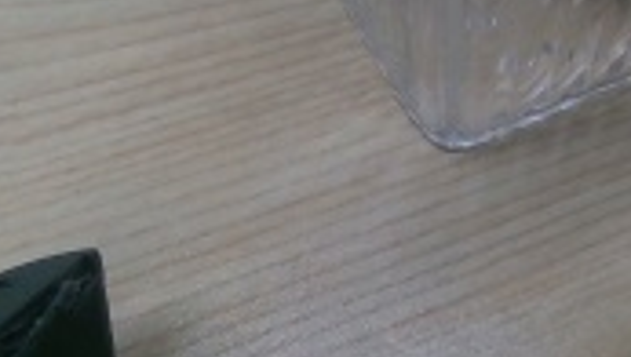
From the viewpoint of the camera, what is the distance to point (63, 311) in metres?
0.08

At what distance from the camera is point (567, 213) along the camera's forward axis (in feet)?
0.34

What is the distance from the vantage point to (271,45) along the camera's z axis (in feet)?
0.41

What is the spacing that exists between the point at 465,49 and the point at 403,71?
0.050 ft

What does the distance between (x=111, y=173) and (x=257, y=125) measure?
0.02m

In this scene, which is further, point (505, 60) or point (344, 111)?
point (344, 111)

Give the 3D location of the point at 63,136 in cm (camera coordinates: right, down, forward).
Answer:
(-3.6, -0.6, 12.1)

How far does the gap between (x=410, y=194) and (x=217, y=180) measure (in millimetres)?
27

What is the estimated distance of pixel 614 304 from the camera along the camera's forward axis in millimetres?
98

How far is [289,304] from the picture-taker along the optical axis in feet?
0.34

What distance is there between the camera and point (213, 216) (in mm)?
111

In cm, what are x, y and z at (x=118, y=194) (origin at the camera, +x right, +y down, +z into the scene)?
(-2.7, 0.3, 11.5)

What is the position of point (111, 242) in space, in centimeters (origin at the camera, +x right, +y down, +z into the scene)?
(-2.7, 0.9, 11.1)

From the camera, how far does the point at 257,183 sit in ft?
0.37

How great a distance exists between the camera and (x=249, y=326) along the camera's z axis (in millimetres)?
103

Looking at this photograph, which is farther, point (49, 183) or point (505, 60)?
point (49, 183)

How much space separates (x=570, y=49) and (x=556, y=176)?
1.8 centimetres

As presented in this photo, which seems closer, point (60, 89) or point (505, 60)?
point (505, 60)

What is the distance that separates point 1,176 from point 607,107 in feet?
0.29

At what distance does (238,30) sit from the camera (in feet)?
0.42

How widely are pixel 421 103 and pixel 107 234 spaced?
0.05 m
